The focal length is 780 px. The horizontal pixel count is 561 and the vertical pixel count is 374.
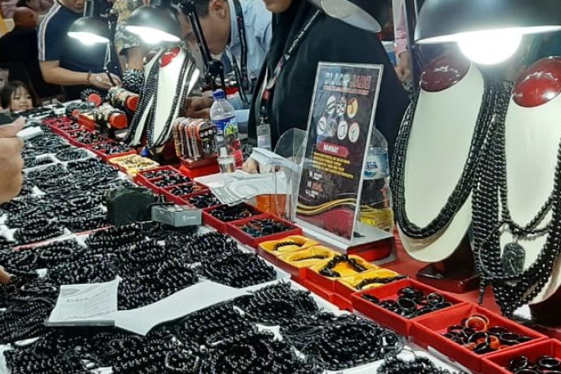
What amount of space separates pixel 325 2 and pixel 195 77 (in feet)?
5.63

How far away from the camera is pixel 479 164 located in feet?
6.04

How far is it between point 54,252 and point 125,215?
30 cm

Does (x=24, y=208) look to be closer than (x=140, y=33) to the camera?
Yes

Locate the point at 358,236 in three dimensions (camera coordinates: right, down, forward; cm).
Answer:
(20, 13, 207)

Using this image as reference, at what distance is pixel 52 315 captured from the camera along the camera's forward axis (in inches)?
72.6

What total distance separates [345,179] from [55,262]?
0.90 m

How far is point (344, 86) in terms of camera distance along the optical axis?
2.15 meters

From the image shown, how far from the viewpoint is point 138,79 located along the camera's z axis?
435 cm

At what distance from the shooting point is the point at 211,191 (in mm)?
2765

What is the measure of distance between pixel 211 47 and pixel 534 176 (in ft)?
8.40

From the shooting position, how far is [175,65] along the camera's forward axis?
12.4ft

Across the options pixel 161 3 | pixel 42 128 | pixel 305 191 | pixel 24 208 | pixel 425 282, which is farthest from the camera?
pixel 42 128

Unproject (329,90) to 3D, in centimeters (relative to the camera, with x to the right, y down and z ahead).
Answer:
(14, -27, 222)

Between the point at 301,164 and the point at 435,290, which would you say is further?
the point at 301,164

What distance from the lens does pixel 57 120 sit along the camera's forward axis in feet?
17.4

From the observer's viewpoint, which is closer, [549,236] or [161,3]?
[549,236]

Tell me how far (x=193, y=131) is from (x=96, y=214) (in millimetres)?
647

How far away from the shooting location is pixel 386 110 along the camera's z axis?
2281mm

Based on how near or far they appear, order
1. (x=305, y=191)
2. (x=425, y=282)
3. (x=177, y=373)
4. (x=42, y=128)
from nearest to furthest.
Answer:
(x=177, y=373) < (x=425, y=282) < (x=305, y=191) < (x=42, y=128)

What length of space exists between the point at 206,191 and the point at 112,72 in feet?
11.2

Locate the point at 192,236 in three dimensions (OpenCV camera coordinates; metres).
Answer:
(-0.27, 0.15, 2.38)

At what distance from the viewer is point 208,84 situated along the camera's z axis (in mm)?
3915
